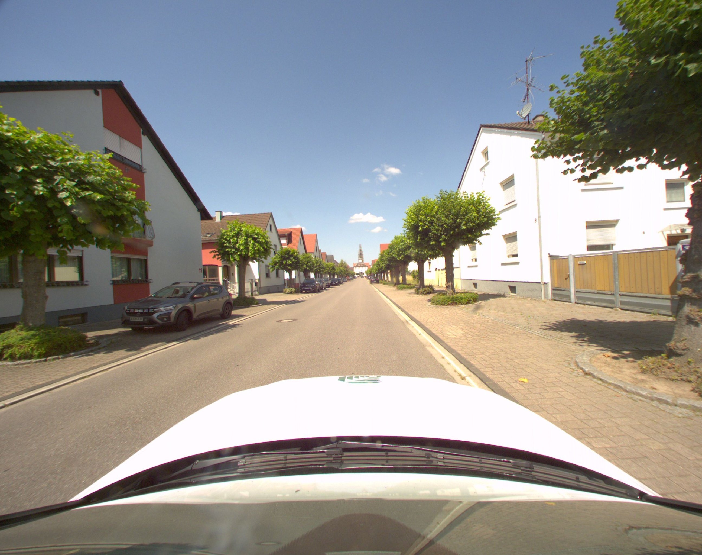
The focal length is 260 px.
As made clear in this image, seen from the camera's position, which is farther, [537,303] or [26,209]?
[537,303]

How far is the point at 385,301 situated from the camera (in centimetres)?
1584

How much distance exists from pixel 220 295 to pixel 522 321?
10.7 metres

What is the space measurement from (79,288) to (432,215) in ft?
46.8

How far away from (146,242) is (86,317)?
3.77 meters

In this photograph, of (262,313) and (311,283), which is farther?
(311,283)

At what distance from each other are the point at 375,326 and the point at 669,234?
12.6m

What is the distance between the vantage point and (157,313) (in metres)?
7.95

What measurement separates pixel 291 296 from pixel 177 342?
16866mm

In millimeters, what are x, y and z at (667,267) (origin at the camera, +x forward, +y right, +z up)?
(6393, 7574, 193)

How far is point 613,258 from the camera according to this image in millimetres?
7757

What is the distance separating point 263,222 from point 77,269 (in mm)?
20780

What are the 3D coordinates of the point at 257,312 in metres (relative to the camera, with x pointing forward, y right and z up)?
(12.87, -4.80, -1.77)

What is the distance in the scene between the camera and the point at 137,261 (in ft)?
42.9

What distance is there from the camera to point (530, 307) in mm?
9051

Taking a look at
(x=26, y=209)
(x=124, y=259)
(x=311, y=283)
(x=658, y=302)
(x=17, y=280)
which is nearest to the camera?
(x=26, y=209)

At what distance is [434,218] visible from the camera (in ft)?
37.6

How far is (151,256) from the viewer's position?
13426 millimetres

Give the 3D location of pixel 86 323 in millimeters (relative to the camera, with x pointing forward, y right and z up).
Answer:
(10046, -10309, -1802)

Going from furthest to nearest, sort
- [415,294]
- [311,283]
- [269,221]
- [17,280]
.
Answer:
[269,221] > [311,283] > [415,294] > [17,280]

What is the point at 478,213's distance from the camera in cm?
1111

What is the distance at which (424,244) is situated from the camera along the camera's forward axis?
12.0 meters

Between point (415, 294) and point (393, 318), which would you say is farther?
point (415, 294)
